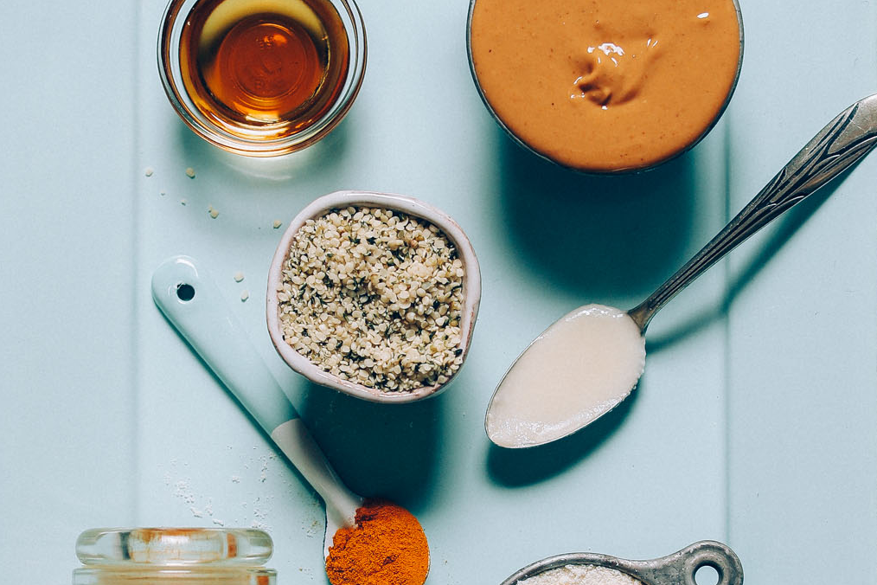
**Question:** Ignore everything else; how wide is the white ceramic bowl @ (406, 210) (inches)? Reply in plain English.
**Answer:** Something like 2.5 in.

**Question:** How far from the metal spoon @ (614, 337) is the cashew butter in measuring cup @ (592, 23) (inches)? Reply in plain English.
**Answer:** Best guess: 3.7 in.

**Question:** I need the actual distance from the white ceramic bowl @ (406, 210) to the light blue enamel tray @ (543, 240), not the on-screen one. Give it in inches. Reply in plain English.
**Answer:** Roughly 2.0 in.

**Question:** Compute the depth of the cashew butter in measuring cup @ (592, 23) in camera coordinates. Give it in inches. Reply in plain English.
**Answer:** Approximately 18.2 in.

